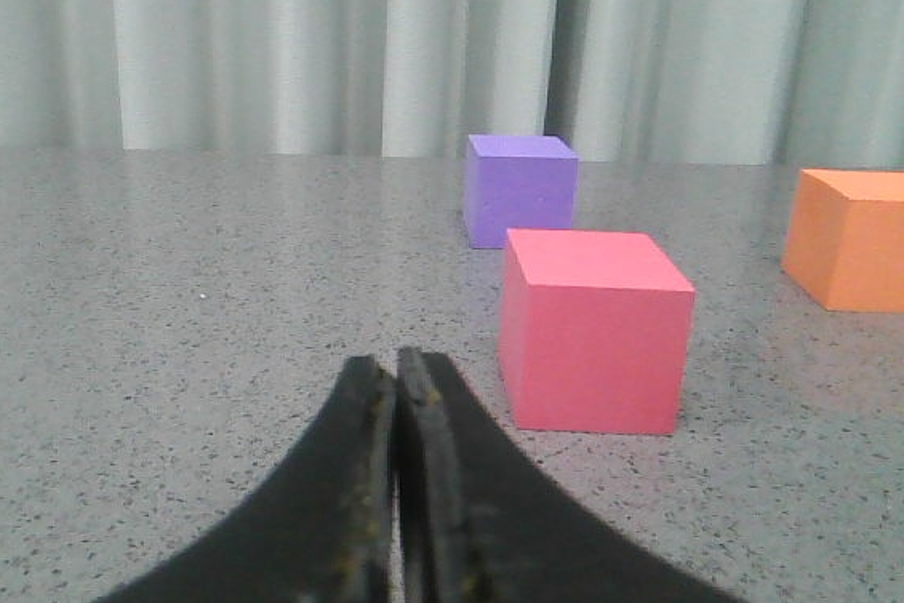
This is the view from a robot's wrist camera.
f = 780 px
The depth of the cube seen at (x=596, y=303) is 283 mm.
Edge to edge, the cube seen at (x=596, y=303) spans 74 mm.
